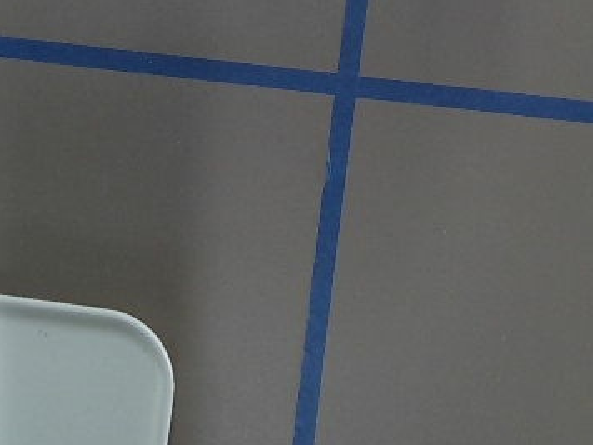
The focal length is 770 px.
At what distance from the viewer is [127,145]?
0.357 m

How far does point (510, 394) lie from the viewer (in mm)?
375

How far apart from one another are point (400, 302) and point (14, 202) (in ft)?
0.620

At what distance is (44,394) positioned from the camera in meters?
0.360

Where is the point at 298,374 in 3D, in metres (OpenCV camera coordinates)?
(0.001, 0.071, 0.369)

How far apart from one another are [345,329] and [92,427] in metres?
0.128

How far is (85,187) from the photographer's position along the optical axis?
0.358 m

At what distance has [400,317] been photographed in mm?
370

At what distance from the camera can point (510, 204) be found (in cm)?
36.8

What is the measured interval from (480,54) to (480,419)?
171 millimetres

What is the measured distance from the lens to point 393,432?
0.373 meters

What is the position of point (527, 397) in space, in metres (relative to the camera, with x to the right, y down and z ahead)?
(0.107, 0.082, 0.375)

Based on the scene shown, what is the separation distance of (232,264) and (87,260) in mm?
69

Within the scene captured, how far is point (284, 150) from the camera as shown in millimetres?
361

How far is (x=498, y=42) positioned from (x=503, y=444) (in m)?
0.188

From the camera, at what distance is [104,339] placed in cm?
35.9

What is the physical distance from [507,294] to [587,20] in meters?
0.132

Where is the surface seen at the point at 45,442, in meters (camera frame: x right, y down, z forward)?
(-0.119, 0.104, 0.362)
